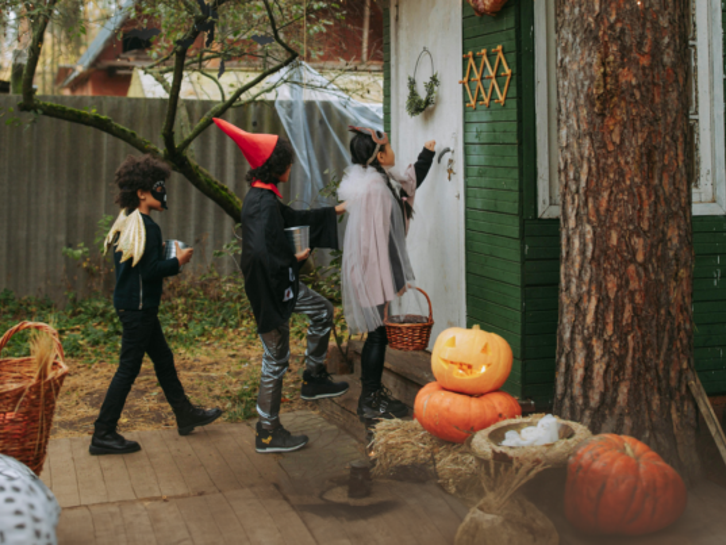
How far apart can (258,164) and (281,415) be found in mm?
1984

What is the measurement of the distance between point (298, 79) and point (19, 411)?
6.69 meters

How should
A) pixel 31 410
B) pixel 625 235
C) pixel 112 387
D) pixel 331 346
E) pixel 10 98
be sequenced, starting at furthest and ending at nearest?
pixel 10 98, pixel 331 346, pixel 112 387, pixel 625 235, pixel 31 410

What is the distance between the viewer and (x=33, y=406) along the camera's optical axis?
3059 millimetres

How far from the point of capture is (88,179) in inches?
349

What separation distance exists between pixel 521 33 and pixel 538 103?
16.8 inches

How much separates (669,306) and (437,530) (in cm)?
158

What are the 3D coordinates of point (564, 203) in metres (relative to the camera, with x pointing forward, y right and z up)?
(3.88, 1.03, 0.35)

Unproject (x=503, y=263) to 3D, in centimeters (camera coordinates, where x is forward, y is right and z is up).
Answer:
(468, 87, 6)

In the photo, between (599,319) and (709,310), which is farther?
(709,310)

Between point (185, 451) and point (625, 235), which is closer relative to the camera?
point (625, 235)

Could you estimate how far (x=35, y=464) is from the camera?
10.4 feet

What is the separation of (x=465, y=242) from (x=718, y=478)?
209 centimetres

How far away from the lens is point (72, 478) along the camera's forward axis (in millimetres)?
4308

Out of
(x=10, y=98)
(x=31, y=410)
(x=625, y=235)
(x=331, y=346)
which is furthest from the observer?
(x=10, y=98)

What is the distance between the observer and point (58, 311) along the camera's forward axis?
8.71 meters

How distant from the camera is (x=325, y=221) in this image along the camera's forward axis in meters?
5.03

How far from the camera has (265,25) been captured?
277 inches

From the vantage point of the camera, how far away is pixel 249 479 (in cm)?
431

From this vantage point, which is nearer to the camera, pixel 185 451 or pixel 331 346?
pixel 185 451

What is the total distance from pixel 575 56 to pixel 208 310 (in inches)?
238

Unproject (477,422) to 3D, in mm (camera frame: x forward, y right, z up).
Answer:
(3949, 599, -782)

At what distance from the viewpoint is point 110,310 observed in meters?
8.57
